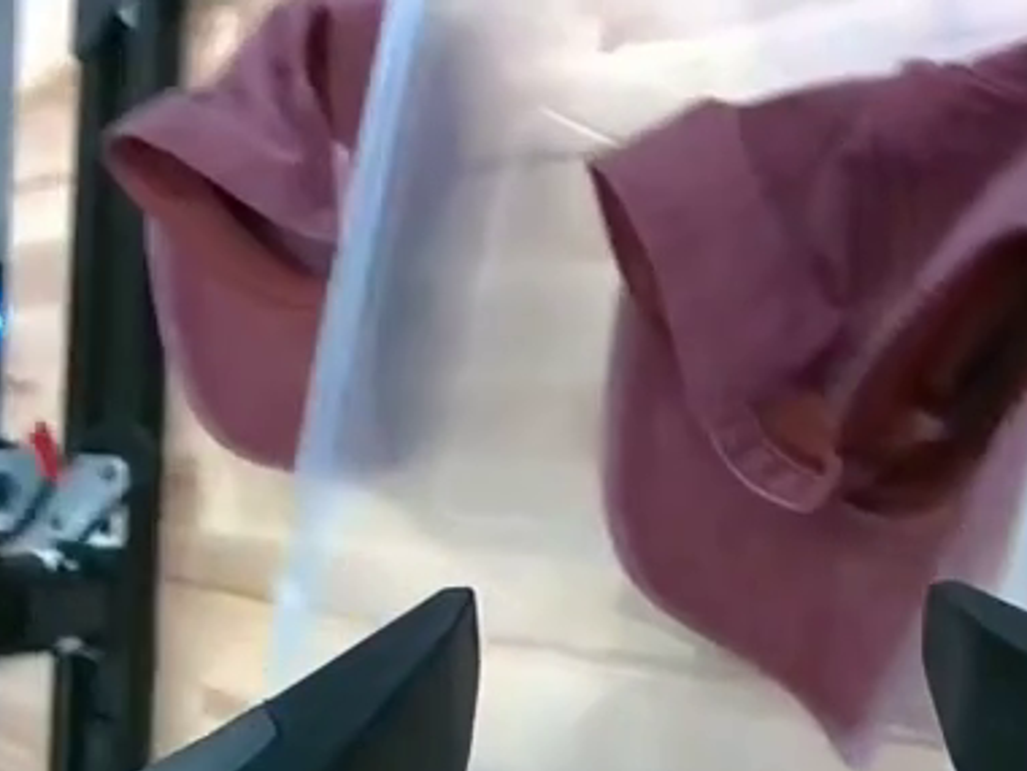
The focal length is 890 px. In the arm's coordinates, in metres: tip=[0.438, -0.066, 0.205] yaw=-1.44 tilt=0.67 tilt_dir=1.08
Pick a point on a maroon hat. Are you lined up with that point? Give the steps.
Maroon hat: pixel (852, 225)
Where the gripper would land if lowered vertically: (1023, 548)
Gap right in the image ≈ -0.041 m
Gap up in the image ≈ 0.100 m
Image right, in the arm's axes = (cos(yaw), sin(yaw)) = (cos(-1.44), sin(-1.44)) = (0.130, -0.991)
Image up, in the arm's axes = (-sin(yaw), cos(yaw)) = (0.991, 0.130)
Move = gap right × image right + gap up × image up = -0.041 × (0.130, -0.991) + 0.100 × (0.991, 0.130) = (0.094, 0.054) m
Target = tip + move = (0.438, -0.066) + (0.094, 0.054) = (0.532, -0.012) m
Distance to move = √(0.094² + 0.054²) = 0.108 m
Lined up (within 0.02 m)? 0.108 ≥ 0.02, so no
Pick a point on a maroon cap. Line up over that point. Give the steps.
Maroon cap: pixel (228, 150)
Where the gripper would land if lowered vertically: (1023, 548)
Gap right in the image ≈ -0.341 m
Gap up in the image ≈ 0.182 m
Image right, in the arm's axes = (cos(yaw), sin(yaw)) = (cos(-1.44), sin(-1.44)) = (0.130, -0.991)
Image up, in the arm's axes = (-sin(yaw), cos(yaw)) = (0.991, 0.130)
Move = gap right × image right + gap up × image up = -0.341 × (0.130, -0.991) + 0.182 × (0.991, 0.130) = (0.136, 0.362) m
Target = tip + move = (0.438, -0.066) + (0.136, 0.362) = (0.574, 0.296) m
Distance to move = √(0.136² + 0.362²) = 0.387 m
Already lined up (within 0.02 m)? 0.387 ≥ 0.02, so no
